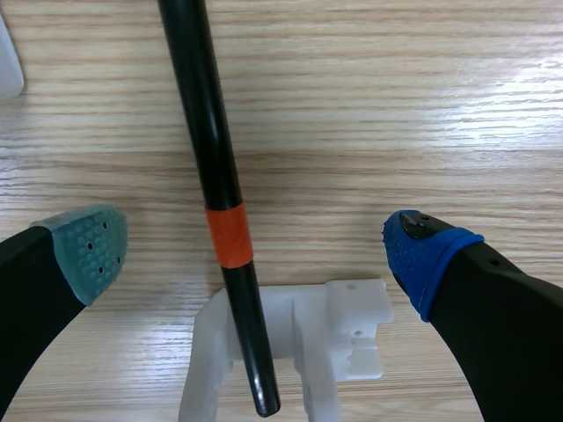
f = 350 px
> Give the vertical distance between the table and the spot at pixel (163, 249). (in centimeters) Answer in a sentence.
The spot at pixel (163, 249) is 0.0cm above the table.
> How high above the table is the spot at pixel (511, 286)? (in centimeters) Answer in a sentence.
Relative to the table, the height of the spot at pixel (511, 286) is 7.2cm.
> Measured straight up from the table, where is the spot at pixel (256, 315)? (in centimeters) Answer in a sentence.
Relative to the table, the height of the spot at pixel (256, 315) is 3.1cm.
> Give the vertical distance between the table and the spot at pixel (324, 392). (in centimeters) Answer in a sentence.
Measured up from the table, the spot at pixel (324, 392) is at 4.8cm.
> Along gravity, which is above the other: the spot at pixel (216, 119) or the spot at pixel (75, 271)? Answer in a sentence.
The one that's higher is the spot at pixel (75, 271).
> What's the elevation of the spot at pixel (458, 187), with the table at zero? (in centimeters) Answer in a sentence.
Measured up from the table, the spot at pixel (458, 187) is at 0.0cm.
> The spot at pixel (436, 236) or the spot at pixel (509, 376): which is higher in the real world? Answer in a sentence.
Of the spot at pixel (436, 236) and the spot at pixel (509, 376), the spot at pixel (509, 376) is higher.
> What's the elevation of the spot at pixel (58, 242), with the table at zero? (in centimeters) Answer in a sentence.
Relative to the table, the height of the spot at pixel (58, 242) is 4.7cm.
